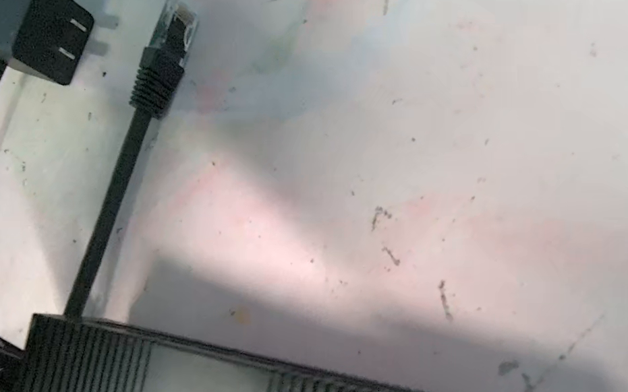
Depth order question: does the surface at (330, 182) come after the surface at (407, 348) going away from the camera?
yes
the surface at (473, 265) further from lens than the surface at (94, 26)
no
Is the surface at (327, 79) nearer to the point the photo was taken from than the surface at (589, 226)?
no
